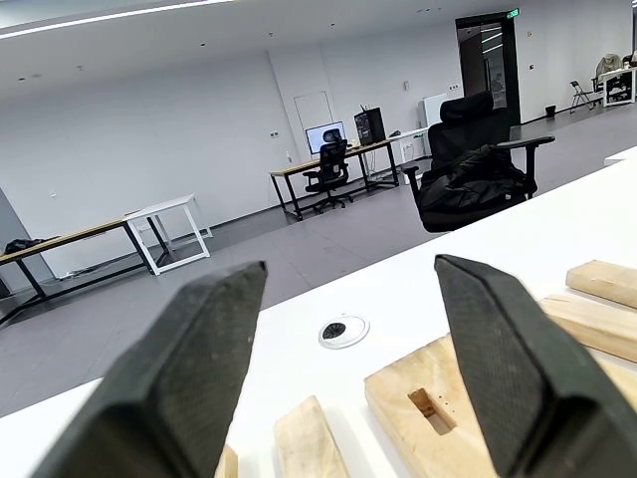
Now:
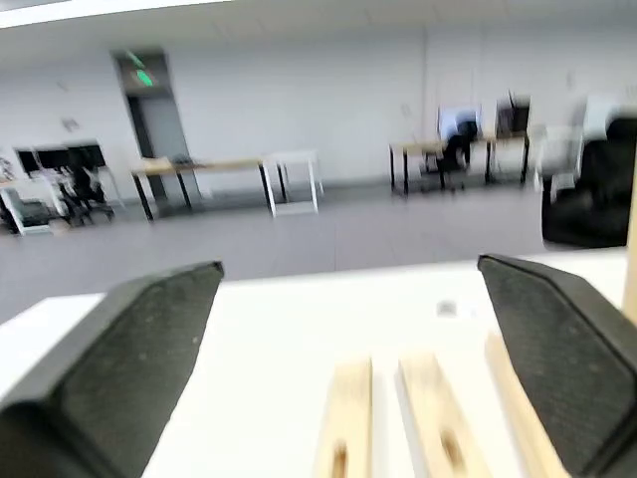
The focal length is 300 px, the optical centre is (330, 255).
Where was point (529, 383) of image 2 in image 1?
on the gripper
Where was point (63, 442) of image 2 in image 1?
on the gripper
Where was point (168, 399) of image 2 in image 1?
on the gripper
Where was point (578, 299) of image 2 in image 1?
on the gripper
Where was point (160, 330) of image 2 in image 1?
on the gripper
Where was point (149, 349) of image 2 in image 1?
on the gripper
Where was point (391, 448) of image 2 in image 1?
out of view
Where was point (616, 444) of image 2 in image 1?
on the gripper
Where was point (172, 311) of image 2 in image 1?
on the gripper
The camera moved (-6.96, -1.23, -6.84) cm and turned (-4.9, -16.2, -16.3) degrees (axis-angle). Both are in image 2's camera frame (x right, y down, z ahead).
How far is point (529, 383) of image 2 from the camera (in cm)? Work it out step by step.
In image 1: it moves with the camera, so can't triangulate
Depth ≈ 7.3 cm
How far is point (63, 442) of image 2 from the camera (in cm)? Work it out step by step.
In image 1: it moves with the camera, so can't triangulate
Depth ≈ 4.5 cm
